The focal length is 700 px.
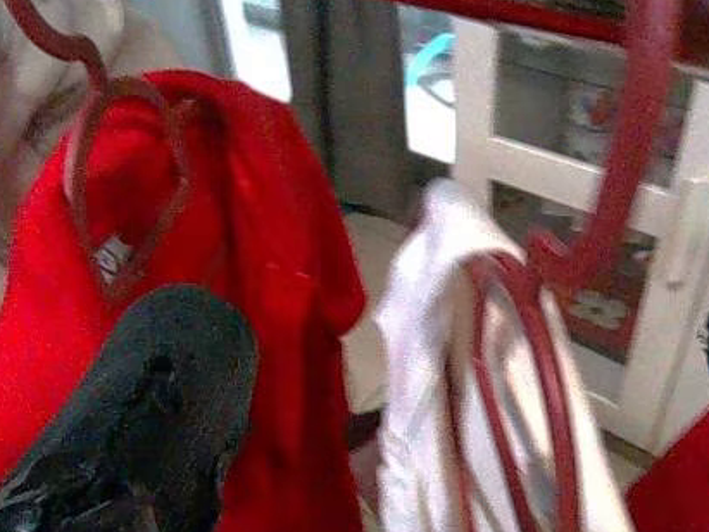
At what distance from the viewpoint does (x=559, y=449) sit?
145mm

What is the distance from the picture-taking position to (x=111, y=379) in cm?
7.6

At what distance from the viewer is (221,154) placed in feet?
1.086

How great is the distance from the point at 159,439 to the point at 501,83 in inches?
35.64

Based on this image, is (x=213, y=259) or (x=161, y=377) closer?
(x=161, y=377)

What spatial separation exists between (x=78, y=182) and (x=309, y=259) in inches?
5.97

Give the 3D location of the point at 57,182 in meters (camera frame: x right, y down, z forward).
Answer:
(-0.095, -0.027, 0.234)

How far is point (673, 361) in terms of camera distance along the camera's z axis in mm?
955

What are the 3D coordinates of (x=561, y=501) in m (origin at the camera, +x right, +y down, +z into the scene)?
(0.042, 0.049, 0.140)

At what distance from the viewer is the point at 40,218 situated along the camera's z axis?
0.228 m

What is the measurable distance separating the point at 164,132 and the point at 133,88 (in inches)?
1.24

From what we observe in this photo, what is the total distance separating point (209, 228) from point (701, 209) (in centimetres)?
66.7

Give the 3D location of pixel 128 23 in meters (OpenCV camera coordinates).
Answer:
(-0.130, -0.140, 0.417)

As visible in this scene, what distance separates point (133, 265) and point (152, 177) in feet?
0.132

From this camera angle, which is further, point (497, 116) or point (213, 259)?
point (497, 116)

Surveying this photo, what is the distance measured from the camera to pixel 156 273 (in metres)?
0.288

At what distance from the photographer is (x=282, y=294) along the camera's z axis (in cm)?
36.5

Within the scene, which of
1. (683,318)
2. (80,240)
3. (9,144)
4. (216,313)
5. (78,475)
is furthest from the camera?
(683,318)

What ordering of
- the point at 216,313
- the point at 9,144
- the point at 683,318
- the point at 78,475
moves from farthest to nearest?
1. the point at 683,318
2. the point at 9,144
3. the point at 216,313
4. the point at 78,475

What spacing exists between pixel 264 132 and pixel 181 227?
0.058 meters

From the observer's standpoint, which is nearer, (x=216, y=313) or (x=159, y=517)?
(x=159, y=517)

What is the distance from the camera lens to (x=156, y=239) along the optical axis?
0.917 ft

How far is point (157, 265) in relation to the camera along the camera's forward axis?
0.292m
